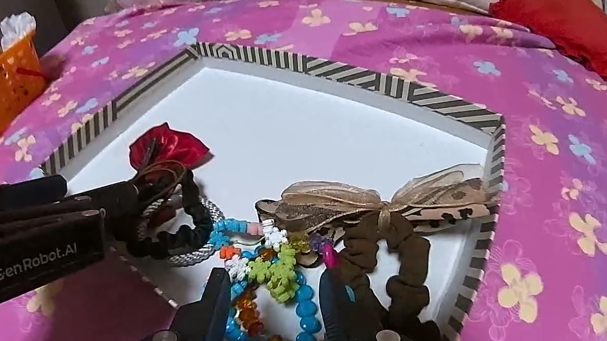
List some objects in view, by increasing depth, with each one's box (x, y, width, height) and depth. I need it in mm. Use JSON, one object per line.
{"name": "brown ribbon bow", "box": [256, 164, 237, 69], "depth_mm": 153}
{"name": "colorful beaded bracelet", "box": [208, 219, 55, 33], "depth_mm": 191}
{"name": "red fabric flower", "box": [128, 123, 82, 48], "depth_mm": 248}

